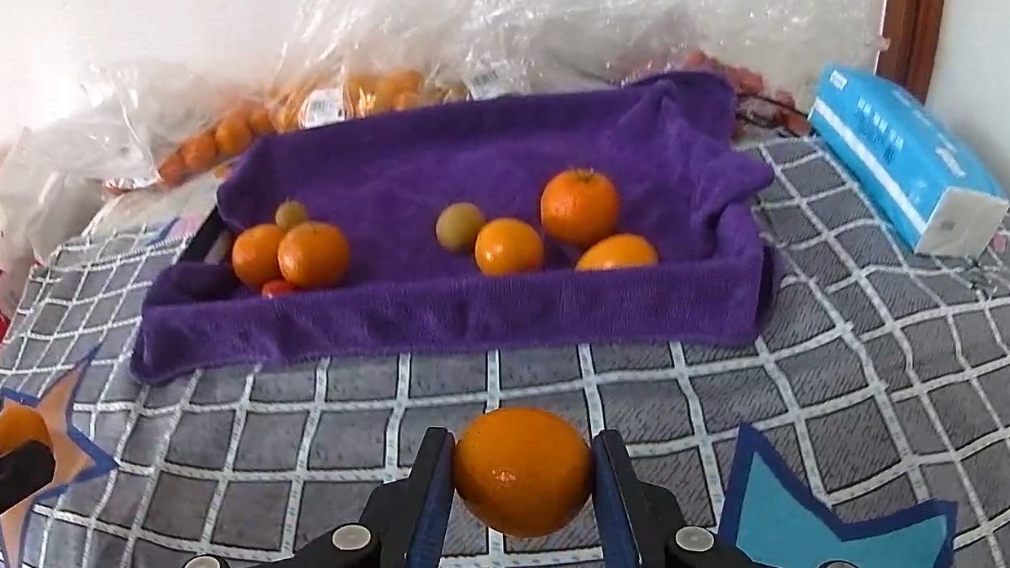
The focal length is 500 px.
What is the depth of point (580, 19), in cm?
33.8
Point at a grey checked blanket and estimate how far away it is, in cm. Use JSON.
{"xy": [901, 380], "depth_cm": 18.8}
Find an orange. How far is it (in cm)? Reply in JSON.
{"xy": [520, 461], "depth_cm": 10.3}
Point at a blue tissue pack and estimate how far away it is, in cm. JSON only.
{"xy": [928, 182], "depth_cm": 21.7}
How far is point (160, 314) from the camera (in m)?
0.221
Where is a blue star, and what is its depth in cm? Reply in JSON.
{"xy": [774, 517], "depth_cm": 16.1}
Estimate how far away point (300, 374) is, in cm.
23.3
